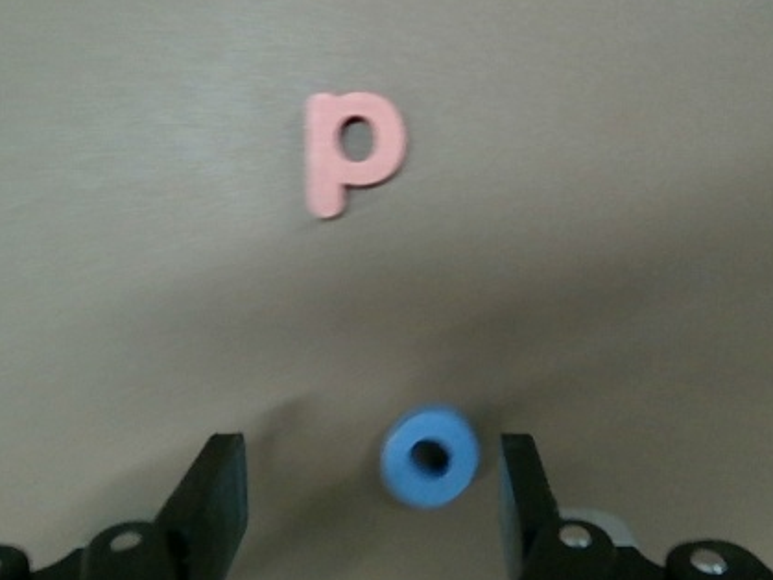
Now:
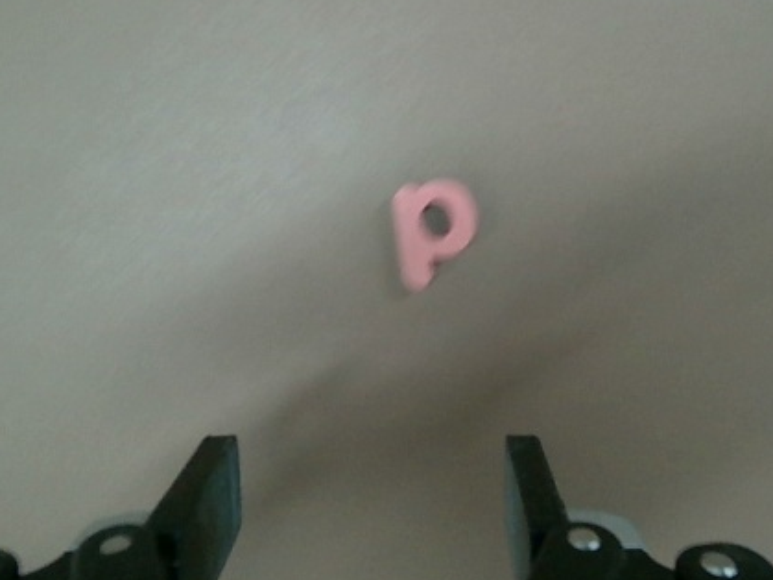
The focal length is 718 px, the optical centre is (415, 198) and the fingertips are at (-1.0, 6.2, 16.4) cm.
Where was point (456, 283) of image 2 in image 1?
[373, 219]
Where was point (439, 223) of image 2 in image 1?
[359, 142]
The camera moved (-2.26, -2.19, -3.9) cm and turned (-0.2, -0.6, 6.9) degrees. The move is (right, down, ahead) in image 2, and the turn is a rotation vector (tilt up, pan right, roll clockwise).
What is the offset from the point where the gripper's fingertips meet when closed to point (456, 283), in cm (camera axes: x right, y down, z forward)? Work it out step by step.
In image 1: (373, 219)
Lens distortion: small
Corrected for the turn = (373, 219) rotated by (0.2, 0.6, -6.9) degrees = (383, 221)
Shift in x = 383 − 456 = -73 px
Pixels from centre = 383 − 415 = -32 px
Depth = (focal length × move right − pixels from centre × move ahead) ÷ shift = (718 × (-2.26) − (-32) × (-3.9)) ÷ (-73) = (-1622.68 − 124.8) ÷ (-73) = -1747.48 ÷ (-73) = 23.9 cm
Right of the camera = (x − centre x) × depth ÷ focal length = (456 − 415) × 23.9 ÷ 718 = 1.4 cm
Down from the camera = (y − centre y) × depth ÷ focal length = (283 − 198) × 23.9 ÷ 718 = 2.8 cm
Offset = (right, down, depth) − fingertips = (1.4, 2.8, 23.9) − (-1.0, 6.2, 16.4) = (2.4, -3.4, 7.5) cm
If I closed now, would that point be between the fingertips? no
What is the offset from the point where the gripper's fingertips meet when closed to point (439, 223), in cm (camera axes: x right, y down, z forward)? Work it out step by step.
In image 1: (359, 142)
Lens distortion: small
Corrected for the turn = (359, 142) rotated by (0.2, 0.6, -6.9) degrees = (360, 146)
Shift in x = 360 − 439 = -79 px
Pixels from centre = 360 − 415 = -55 px
Depth = (focal length × move right − pixels from centre × move ahead) ÷ shift = (718 × (-2.26) − (-55) × (-3.9)) ÷ (-79) = (-1622.68 − 214.5) ÷ (-79) = -1837.18 ÷ (-79) = 23.3 cm
Right of the camera = (x − centre x) × depth ÷ focal length = (439 − 415) × 23.3 ÷ 718 = 0.8 cm
Down from the camera = (y − centre y) × depth ÷ focal length = (223 − 198) × 23.3 ÷ 718 = 0.8 cm
Offset = (right, down, depth) − fingertips = (0.8, 0.8, 23.3) − (-1.0, 6.2, 16.4) = (1.8, -5.4, 6.9) cm
If I closed now, would that point be between the fingertips? no
